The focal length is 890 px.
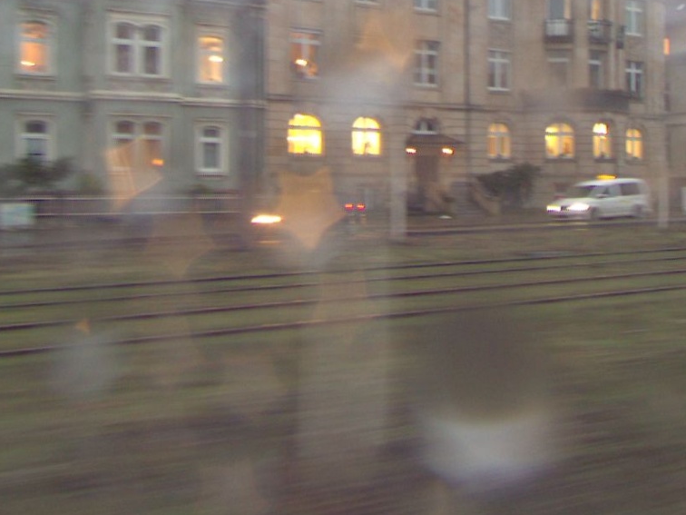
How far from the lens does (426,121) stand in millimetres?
46372

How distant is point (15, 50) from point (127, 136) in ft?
18.0

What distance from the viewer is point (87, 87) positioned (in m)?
35.6

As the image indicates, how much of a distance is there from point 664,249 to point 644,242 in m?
1.54

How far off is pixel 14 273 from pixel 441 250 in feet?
25.9

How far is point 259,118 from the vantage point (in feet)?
134

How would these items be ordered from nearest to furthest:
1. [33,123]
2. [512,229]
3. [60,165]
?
[512,229] < [60,165] < [33,123]

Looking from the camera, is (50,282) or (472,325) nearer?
(472,325)

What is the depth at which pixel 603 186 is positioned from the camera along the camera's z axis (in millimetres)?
37674

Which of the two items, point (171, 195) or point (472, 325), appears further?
point (171, 195)

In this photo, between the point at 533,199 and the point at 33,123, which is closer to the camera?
the point at 33,123

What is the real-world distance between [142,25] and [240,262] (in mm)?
25945

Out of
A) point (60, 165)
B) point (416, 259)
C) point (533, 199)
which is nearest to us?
point (416, 259)

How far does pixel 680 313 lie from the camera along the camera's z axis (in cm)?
959

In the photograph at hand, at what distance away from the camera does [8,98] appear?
35053mm

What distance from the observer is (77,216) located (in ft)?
109

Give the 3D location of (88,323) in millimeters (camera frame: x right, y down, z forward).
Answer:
(-2604, 639, 9185)

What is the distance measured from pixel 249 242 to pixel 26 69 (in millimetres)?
20395

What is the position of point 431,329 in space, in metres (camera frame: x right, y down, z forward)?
(0.85, 0.65, 8.71)

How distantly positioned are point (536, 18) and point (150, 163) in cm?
2399

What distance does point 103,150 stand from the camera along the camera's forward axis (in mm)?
35978

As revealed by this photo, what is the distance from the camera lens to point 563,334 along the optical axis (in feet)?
27.4

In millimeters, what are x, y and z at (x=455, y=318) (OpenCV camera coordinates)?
(1180, 597, 9502)
